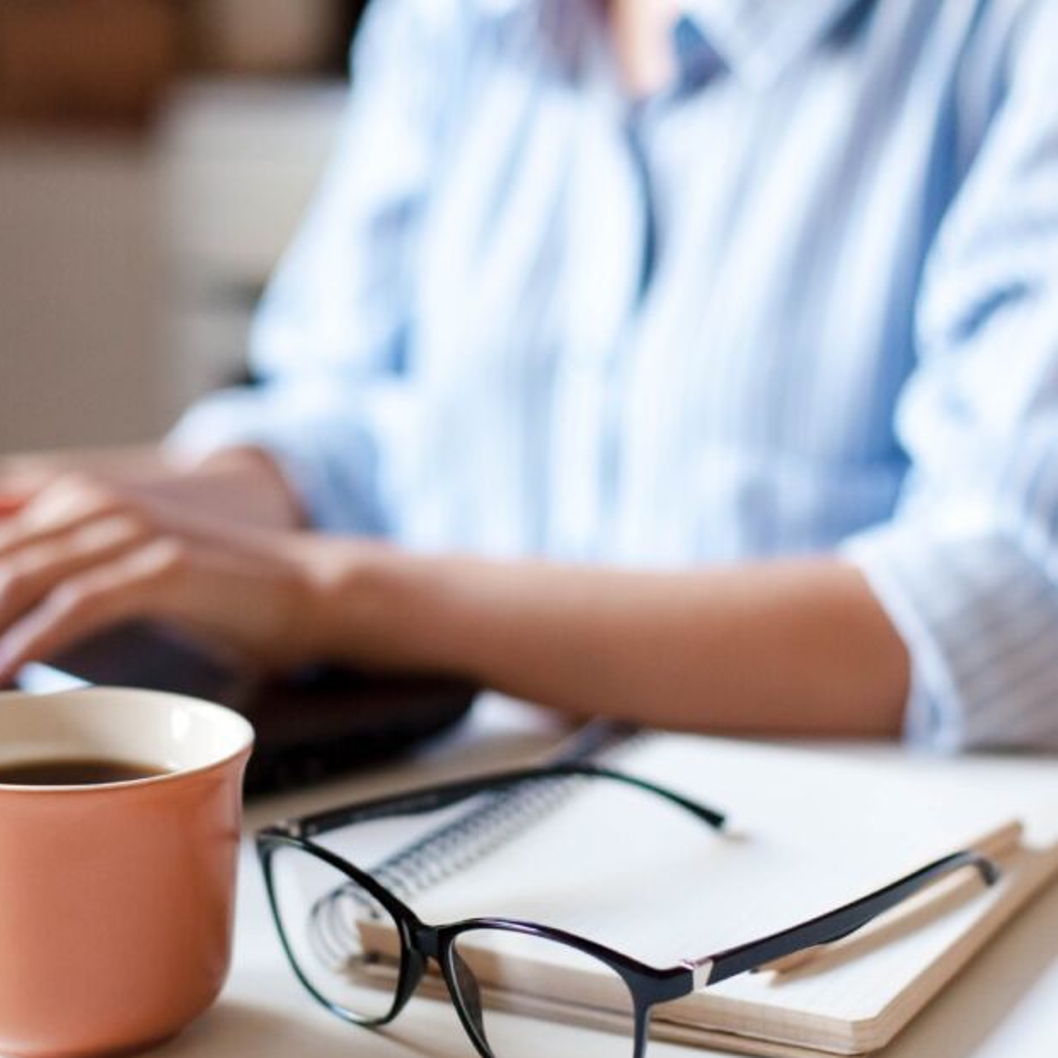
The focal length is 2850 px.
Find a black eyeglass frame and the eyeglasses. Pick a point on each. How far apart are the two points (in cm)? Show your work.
Black eyeglass frame: pixel (624, 965), depth ≈ 63.6 cm
Eyeglasses: pixel (506, 951), depth ≈ 67.6 cm
Offset in the image plane ≈ 2.4 cm
Depth offset = 67.6 − 63.6 = 4.0 cm
Total distance = √(offset in the image plane² + depth offset²) = √(2.4² + 4.0²) = 4.7 cm
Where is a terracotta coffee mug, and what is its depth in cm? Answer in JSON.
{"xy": [58, 866], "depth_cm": 63.6}
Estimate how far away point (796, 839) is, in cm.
75.6
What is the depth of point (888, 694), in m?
0.876
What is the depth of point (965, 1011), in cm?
68.3
